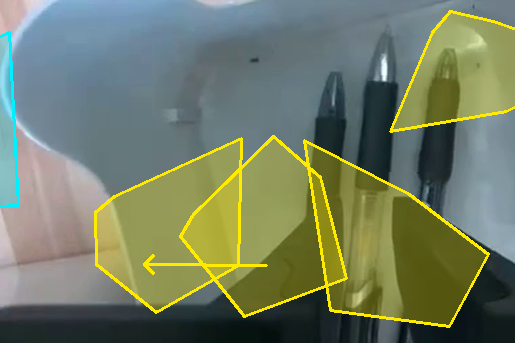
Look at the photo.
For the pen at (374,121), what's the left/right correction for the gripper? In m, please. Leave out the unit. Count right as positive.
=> +0.007
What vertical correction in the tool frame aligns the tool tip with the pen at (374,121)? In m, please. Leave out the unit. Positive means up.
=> +0.006
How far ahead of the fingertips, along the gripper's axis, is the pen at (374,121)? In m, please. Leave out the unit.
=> 0.052
